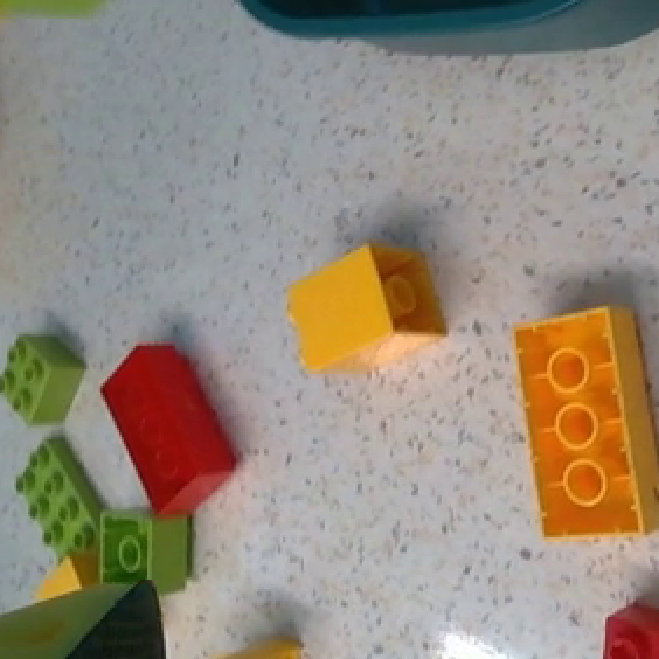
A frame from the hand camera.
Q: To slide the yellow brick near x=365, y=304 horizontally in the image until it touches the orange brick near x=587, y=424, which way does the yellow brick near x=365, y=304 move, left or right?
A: right
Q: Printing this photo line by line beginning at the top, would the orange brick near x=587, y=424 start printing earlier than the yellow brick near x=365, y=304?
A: no
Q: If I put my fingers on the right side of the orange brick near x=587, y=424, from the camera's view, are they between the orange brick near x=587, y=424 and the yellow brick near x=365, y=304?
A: no
